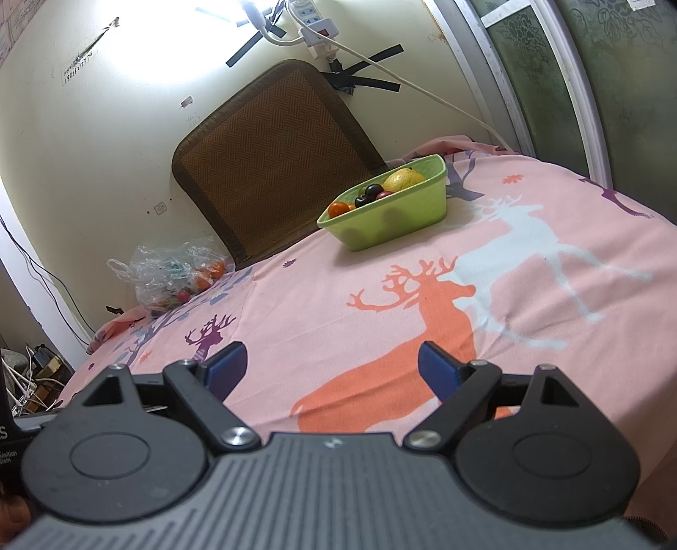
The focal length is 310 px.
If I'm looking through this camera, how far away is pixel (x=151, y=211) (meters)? The depth is 0.674 m.
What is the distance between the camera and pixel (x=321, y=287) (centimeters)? 35.6 cm, roughly.
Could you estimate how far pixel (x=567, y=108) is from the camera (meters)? It's roughly 0.351 m from the lens.
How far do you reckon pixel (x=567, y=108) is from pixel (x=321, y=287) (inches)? I'd say 19.0 in.
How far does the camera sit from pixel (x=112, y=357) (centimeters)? Around 55.1 cm.
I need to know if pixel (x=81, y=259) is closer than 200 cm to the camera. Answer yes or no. yes
